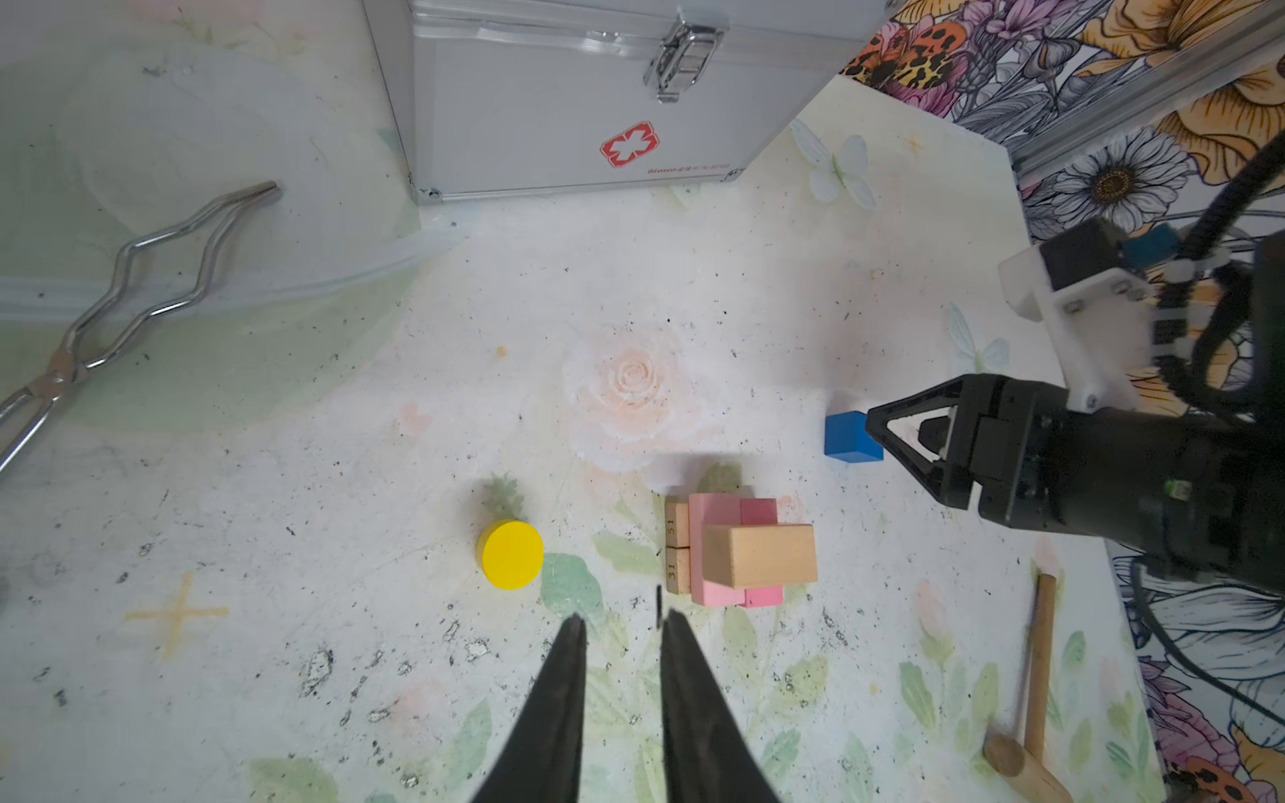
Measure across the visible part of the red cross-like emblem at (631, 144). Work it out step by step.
Real span: about 3.4 cm
Edge pixels: (606, 159), (655, 131)
Span in pixels = sqrt((655 - 606)^2 + (159 - 131)^2) = 56 px
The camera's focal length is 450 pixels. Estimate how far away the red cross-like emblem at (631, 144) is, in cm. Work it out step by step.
Distance from the camera = focal length * real span / span in pixels = 450 * 3.4 / 56 = 27.3 cm
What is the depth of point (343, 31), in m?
0.272
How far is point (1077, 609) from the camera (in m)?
0.453
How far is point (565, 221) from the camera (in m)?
0.306
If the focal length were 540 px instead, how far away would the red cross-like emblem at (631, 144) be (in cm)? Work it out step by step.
Distance from the camera = focal length * real span / span in pixels = 540 * 3.4 / 56 = 32.8 cm
